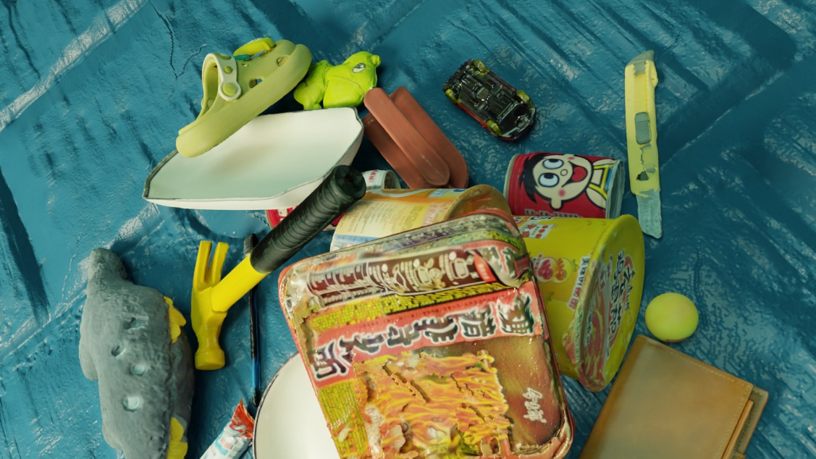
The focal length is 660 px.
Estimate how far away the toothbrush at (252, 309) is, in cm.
69.5
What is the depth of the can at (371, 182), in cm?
67.7
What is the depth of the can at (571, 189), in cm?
58.6
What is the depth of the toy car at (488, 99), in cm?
66.1
